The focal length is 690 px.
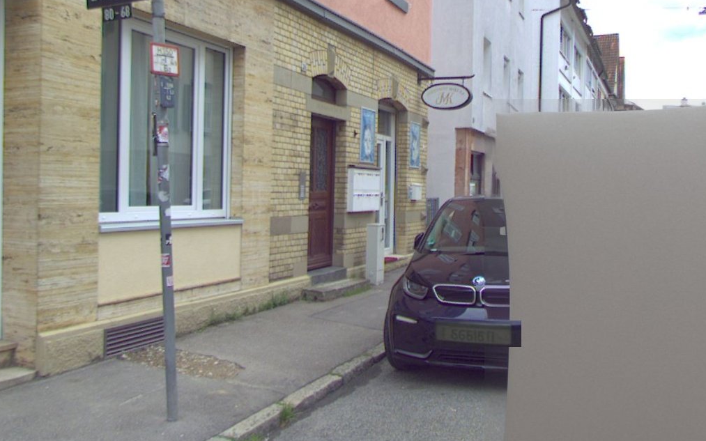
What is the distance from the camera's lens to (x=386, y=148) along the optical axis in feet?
43.0

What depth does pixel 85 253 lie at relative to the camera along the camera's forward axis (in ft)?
19.2

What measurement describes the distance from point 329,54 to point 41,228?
560cm

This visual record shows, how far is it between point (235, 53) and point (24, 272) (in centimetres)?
366

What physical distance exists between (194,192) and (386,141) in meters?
6.10

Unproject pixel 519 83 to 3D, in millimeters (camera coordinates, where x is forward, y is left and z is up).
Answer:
(22924, -5489, 4356)

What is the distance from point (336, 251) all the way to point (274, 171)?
2470 mm

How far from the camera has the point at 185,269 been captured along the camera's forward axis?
7218 mm

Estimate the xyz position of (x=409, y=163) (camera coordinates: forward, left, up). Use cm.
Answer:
(1343, -110, 107)

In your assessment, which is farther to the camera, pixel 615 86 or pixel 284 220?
pixel 615 86

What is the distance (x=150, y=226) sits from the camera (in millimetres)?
6585

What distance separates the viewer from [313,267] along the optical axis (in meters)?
10.3

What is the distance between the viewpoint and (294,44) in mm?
9097

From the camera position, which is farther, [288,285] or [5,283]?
[288,285]

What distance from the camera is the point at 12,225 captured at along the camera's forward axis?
219 inches

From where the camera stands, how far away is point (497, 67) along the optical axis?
768 inches

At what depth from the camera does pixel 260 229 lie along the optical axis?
847 centimetres

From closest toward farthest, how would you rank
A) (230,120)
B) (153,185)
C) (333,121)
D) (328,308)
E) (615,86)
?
(153,185), (230,120), (328,308), (333,121), (615,86)

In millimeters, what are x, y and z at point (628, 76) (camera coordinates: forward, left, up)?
(80686, -31747, 16061)

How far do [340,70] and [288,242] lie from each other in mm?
2812

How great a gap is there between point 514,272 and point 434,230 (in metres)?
1.33

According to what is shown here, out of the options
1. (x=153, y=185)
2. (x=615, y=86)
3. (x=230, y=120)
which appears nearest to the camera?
(x=153, y=185)
